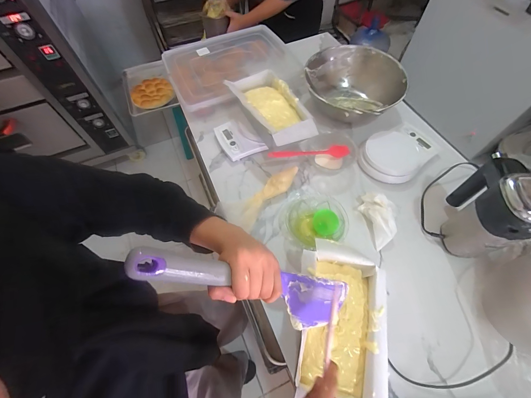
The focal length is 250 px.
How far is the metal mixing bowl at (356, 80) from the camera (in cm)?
70.0
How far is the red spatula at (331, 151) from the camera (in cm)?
59.7
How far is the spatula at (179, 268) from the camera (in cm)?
30.5
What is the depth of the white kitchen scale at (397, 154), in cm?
61.6
